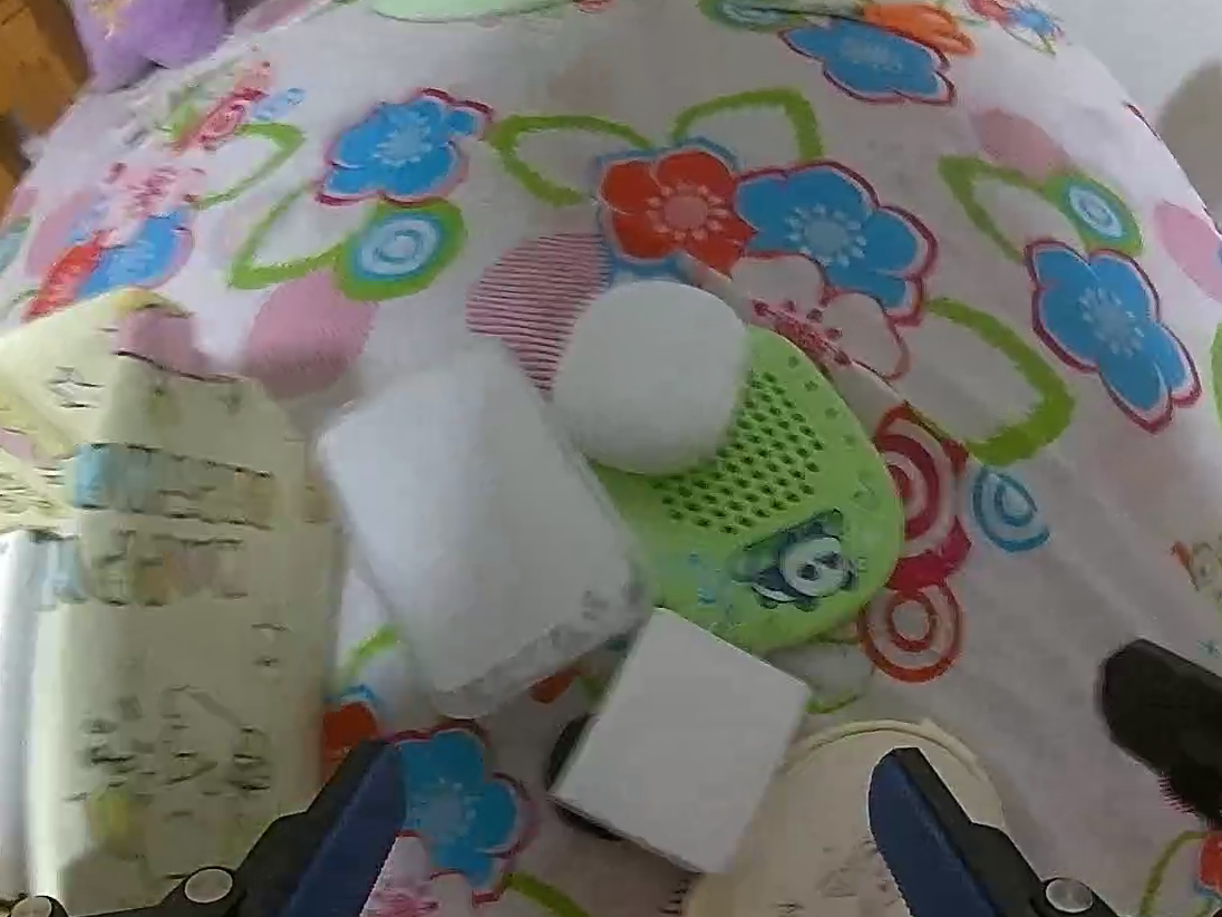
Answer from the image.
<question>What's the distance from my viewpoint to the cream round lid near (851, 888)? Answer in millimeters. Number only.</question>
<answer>142</answer>
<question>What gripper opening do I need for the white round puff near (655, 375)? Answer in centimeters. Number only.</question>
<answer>4.7</answer>
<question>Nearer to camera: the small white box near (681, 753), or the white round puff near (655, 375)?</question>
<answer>small white box</answer>
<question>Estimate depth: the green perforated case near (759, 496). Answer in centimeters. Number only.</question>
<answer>17.4</answer>
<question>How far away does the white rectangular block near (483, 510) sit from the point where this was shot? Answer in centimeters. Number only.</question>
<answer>15.3</answer>
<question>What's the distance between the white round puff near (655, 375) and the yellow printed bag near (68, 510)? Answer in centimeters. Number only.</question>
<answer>13.2</answer>
